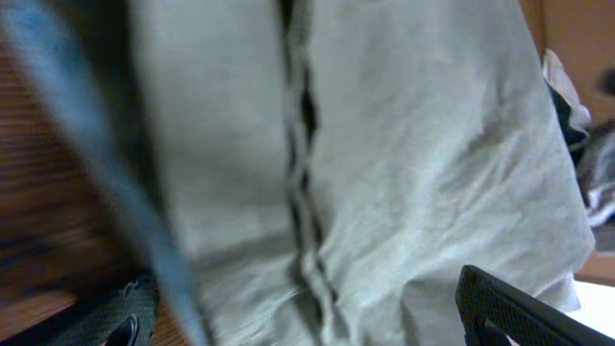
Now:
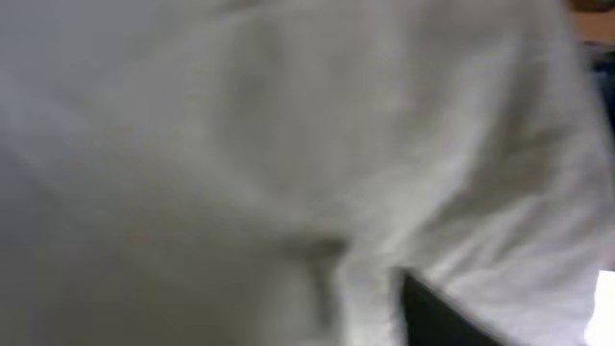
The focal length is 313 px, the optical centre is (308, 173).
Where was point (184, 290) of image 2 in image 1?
on the gripper
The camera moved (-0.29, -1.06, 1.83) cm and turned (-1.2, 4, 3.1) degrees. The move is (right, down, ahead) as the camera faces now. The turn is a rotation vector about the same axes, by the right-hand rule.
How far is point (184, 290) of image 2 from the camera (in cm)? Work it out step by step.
In image 1: it moves with the camera, so can't triangulate
Estimated depth ≈ 7.8 cm
